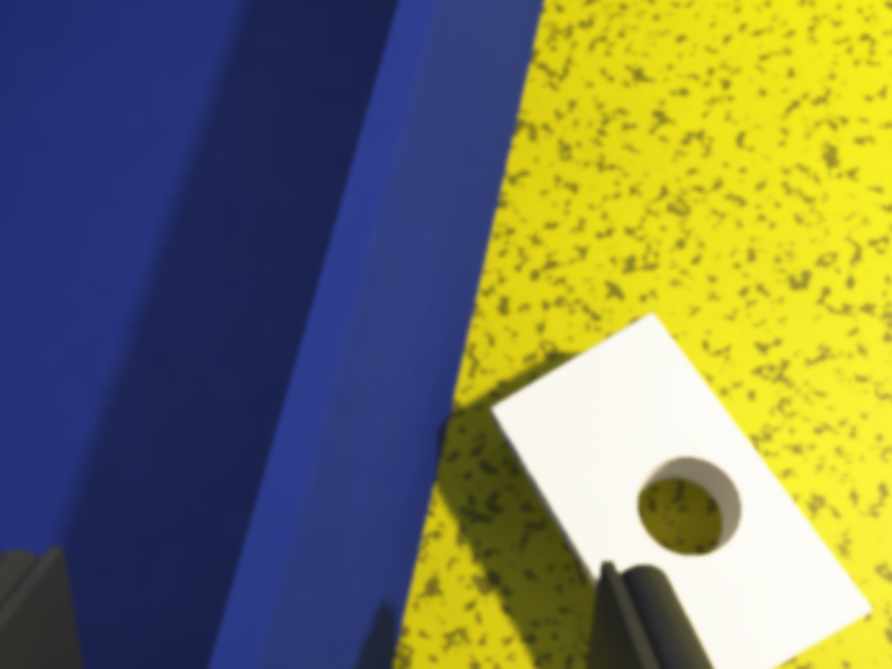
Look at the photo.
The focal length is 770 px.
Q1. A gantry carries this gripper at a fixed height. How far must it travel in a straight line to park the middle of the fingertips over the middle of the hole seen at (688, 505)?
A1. 59mm

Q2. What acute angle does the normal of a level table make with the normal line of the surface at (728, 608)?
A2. 0 deg

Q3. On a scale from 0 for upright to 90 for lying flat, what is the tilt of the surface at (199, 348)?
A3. 90 deg

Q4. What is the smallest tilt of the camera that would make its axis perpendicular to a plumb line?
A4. 66 deg

